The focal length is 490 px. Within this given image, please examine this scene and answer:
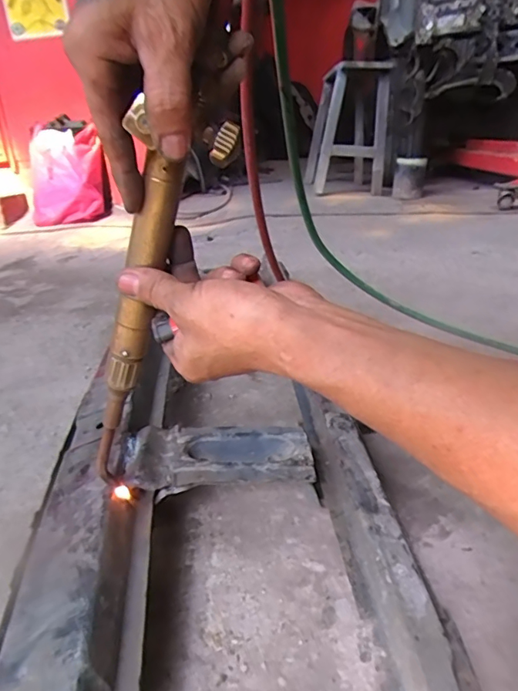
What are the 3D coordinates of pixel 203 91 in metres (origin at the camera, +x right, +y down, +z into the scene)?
(-0.032, -0.148, 0.286)

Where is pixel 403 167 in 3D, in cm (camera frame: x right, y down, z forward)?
(74.9, -92.0, 255.1)

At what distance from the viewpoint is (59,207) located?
217.7 centimetres

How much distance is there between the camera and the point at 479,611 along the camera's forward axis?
1.434 ft

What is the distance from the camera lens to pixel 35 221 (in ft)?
7.204

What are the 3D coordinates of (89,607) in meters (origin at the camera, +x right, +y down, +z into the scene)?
(-0.122, 0.188, 0.354)

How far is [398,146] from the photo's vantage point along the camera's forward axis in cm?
257.3

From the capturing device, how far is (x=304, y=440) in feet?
1.687

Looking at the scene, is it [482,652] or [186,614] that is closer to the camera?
[482,652]

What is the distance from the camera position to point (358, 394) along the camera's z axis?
235mm

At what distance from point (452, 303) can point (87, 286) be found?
1.017 m

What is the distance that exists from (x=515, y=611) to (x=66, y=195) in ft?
7.323

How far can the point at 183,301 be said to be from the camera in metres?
0.286

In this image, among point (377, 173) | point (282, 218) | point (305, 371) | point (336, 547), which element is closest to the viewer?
point (305, 371)

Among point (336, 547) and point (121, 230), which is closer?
point (336, 547)

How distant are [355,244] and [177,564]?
1.349 metres

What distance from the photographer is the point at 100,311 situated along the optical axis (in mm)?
1241

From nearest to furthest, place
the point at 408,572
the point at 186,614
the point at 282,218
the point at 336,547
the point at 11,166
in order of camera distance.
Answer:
the point at 408,572
the point at 186,614
the point at 336,547
the point at 282,218
the point at 11,166

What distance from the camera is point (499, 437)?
7.68 inches

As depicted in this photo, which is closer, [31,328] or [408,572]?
[408,572]

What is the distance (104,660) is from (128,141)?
1.121 ft

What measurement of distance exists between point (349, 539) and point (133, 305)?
28.6cm

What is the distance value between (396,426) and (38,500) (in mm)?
535
